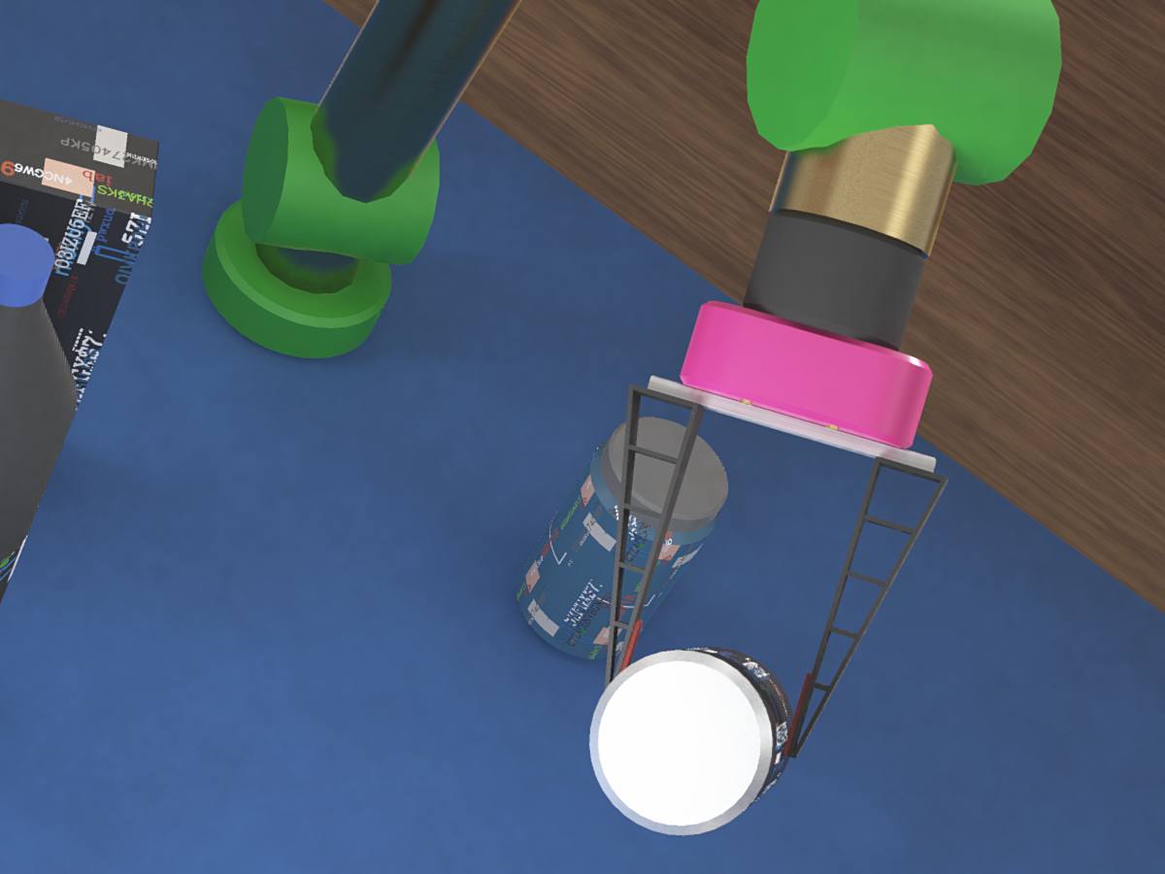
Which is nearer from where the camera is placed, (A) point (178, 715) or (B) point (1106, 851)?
(A) point (178, 715)

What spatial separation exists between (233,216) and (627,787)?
2.151 ft

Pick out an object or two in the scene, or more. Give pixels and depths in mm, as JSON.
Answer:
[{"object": "jar", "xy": [586, 539], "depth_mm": 1310}]

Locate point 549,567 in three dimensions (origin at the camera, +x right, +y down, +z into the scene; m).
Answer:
(-0.018, 0.071, 1.341)

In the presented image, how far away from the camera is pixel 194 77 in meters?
1.56

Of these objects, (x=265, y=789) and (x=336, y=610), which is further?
(x=336, y=610)

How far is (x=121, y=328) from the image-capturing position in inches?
54.88

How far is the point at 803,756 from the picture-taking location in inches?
54.77

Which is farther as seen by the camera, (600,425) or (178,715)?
(600,425)

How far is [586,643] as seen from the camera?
1.35 metres

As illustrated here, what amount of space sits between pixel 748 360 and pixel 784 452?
2.107 feet

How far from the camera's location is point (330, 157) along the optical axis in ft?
4.42

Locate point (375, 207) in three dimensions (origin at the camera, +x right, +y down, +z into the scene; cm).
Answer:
(-11.6, -12.8, 137.1)

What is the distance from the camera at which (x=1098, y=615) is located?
1.57m

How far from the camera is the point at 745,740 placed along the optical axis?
87.1cm

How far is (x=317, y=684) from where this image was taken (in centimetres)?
128.7

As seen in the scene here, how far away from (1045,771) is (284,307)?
527mm
